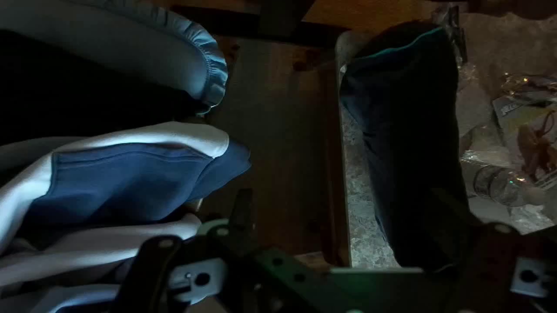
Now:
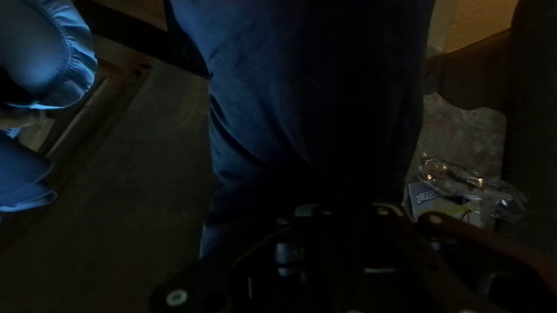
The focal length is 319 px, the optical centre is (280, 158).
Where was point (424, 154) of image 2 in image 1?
[505, 72]
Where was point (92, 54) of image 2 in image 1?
[223, 60]
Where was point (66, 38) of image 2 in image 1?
[204, 54]
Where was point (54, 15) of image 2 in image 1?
[193, 40]
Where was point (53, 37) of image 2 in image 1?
[197, 56]
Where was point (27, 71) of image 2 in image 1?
[190, 86]
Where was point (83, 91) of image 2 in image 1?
[224, 88]
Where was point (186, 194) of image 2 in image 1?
[288, 144]
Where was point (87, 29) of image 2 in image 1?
[215, 42]
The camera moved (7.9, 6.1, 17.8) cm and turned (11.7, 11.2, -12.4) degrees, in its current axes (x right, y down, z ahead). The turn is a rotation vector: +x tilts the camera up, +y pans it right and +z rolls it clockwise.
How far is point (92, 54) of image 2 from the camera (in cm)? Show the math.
Same point in image 1: (223, 60)
Lens distortion: small
With the camera's turn undone = (223, 60) rotated by (-11.7, -11.2, 12.4) degrees = (176, 108)
Shift in x = 176 - 92 = 84 px
Pixels from centre = 176 - 280 = -104 px
Depth = (focal length * move right - pixels from centre * move ahead) / shift = (319 * 7.9 - (-104) * 17.8) / 84 = (2520.1 - (-1851.2)) / 84 = 4371.3 / 84 = 52.0 cm
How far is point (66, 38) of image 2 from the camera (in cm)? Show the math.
Same point in image 1: (204, 54)
Lens distortion: small
With the camera's turn undone = (204, 54) rotated by (-11.7, -11.2, 12.4) degrees = (158, 98)
Shift in x = 158 - 66 = 92 px
Pixels from centre = 158 - 280 = -122 px
Depth = (focal length * move right - pixels from centre * move ahead) / shift = (319 * 7.9 - (-122) * 17.8) / 92 = (2520.1 - (-2171.6)) / 92 = 4691.7 / 92 = 51.0 cm
